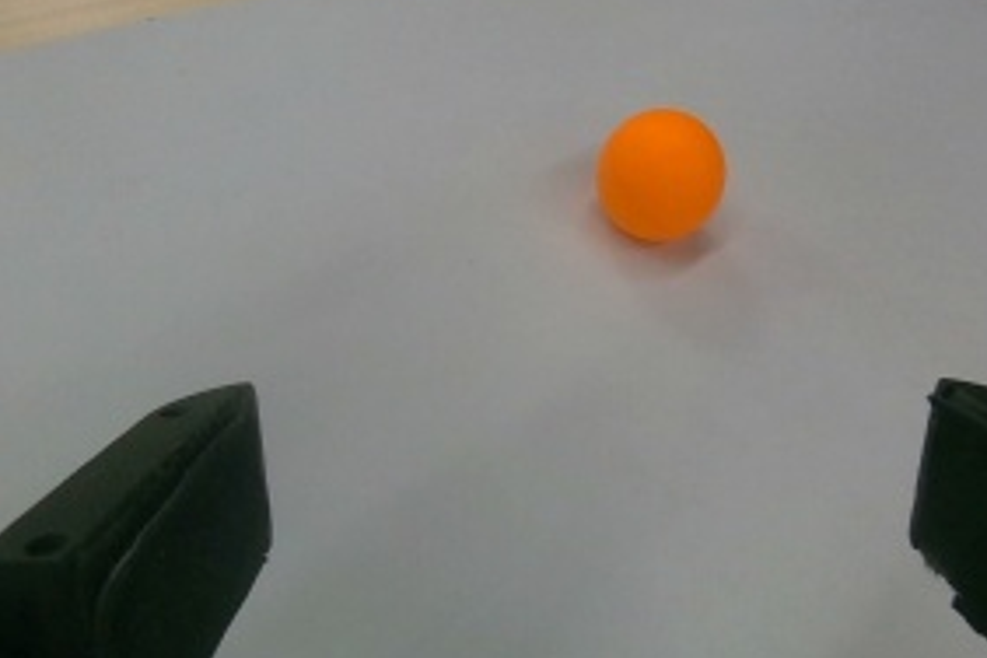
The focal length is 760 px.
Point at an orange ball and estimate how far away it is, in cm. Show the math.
Location: (663, 173)
Edges: (661, 106), (661, 246)
Span in the image = 246 - 106 = 140 px
Physical span ~ 4.2 cm
Depth = focal length * physical span / span in the image = 760 * 4.2 / 140 = 22.8 cm
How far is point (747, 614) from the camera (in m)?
0.18
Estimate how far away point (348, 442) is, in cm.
19.0
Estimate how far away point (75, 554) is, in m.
0.06
